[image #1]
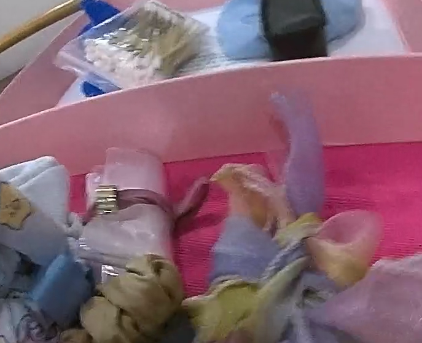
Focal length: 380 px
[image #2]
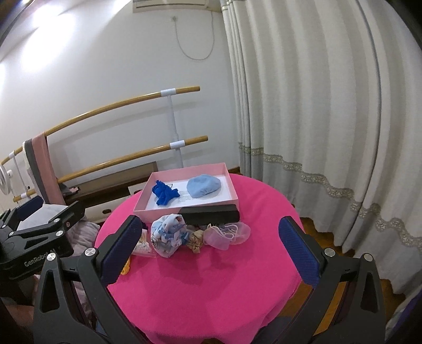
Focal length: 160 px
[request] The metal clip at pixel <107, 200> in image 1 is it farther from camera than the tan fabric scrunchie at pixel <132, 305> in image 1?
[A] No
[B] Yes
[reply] [B]
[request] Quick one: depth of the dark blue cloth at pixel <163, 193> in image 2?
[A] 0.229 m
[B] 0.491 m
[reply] [B]
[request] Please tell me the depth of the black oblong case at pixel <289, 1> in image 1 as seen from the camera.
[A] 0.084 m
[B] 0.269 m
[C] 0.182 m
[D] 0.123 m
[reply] [C]
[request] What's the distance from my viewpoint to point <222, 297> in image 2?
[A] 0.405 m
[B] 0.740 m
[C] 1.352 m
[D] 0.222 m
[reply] [D]
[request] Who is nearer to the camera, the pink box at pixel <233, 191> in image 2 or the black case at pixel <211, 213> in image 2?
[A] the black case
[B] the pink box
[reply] [A]
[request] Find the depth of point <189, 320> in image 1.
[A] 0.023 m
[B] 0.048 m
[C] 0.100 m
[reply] [C]
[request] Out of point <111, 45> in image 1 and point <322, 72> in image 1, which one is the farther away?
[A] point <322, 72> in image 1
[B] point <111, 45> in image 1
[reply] [B]
